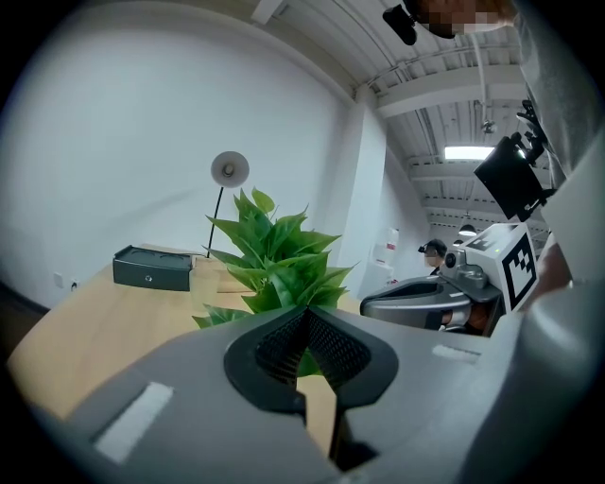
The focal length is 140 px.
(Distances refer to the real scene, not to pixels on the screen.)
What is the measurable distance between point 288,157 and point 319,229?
65.6cm

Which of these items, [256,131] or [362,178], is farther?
[362,178]

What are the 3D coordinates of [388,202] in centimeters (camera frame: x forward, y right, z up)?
(204.1, 135.6, 61.1)

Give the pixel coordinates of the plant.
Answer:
(273, 260)

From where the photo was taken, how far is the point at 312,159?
1.100 metres

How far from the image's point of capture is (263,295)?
13.5cm

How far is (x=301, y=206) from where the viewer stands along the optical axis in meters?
1.123

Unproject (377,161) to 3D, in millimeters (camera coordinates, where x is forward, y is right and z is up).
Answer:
(1297, 779, 846)

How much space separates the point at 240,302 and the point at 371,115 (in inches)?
76.06

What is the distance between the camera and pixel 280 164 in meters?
0.947

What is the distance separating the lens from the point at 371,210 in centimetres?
132.5

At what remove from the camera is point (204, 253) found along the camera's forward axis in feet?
2.313

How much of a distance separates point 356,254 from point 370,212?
1.454 ft

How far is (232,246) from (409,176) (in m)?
3.414

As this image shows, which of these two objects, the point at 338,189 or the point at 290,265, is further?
the point at 338,189

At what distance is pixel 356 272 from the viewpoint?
4.434 feet

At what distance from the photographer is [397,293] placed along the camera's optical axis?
0.147 m

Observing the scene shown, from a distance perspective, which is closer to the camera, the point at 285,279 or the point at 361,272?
the point at 285,279
